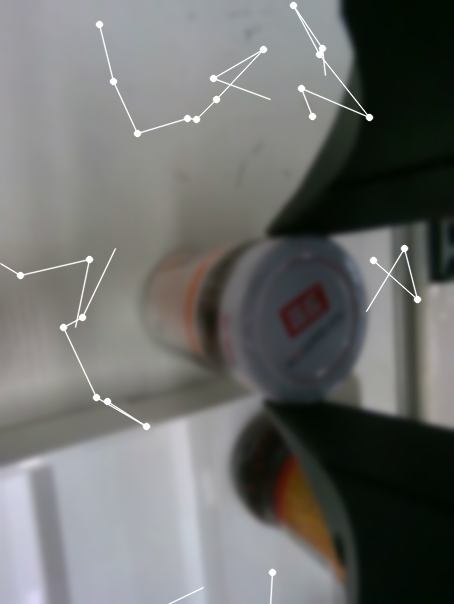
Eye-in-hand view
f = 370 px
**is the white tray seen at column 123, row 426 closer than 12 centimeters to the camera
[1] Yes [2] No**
2

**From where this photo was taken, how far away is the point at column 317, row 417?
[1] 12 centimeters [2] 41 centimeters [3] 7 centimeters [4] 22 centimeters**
1

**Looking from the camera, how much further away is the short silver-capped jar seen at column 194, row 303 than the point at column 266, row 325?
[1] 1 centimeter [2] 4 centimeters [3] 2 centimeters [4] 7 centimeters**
3

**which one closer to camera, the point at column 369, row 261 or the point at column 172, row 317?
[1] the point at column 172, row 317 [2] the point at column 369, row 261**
1

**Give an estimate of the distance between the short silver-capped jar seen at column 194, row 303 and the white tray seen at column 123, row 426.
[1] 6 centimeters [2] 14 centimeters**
1

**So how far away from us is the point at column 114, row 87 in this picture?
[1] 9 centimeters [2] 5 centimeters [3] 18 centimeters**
3

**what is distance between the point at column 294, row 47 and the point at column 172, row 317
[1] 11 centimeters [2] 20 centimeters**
2

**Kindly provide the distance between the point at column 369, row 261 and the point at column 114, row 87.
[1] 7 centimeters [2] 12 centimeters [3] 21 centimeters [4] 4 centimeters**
3

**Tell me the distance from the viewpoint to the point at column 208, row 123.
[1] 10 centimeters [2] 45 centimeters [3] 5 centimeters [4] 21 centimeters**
4

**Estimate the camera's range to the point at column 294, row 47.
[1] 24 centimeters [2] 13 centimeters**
1

